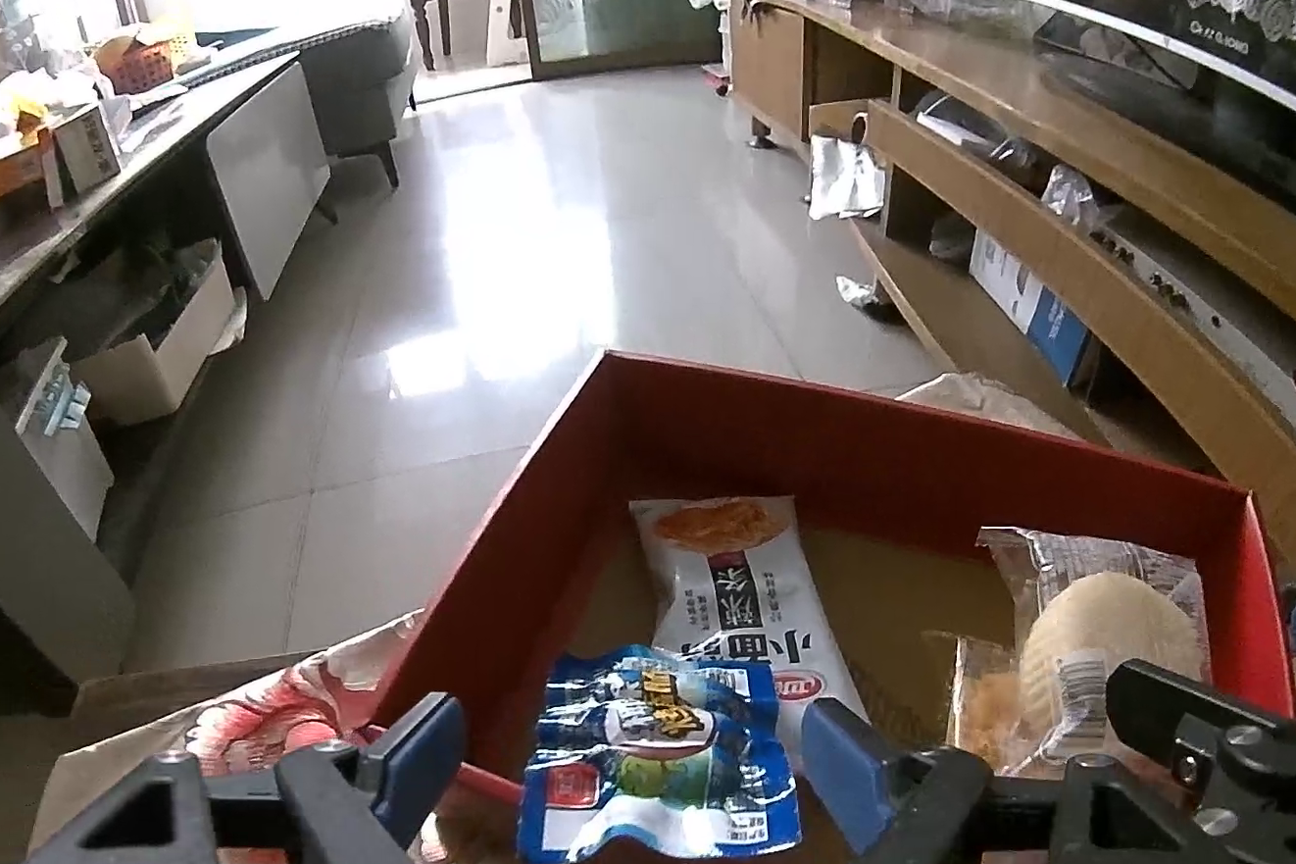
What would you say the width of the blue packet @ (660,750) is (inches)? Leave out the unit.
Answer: 2.5
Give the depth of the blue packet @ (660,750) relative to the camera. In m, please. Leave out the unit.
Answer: 0.174
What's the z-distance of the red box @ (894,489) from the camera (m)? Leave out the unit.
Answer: 0.270
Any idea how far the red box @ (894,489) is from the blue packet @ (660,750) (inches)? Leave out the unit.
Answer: 6.0
